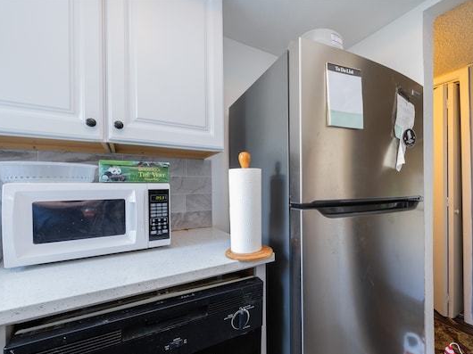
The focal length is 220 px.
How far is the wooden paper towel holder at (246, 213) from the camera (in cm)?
79.6
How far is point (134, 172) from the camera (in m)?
0.909
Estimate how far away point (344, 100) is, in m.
0.799
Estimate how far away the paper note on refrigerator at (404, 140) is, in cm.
99.0
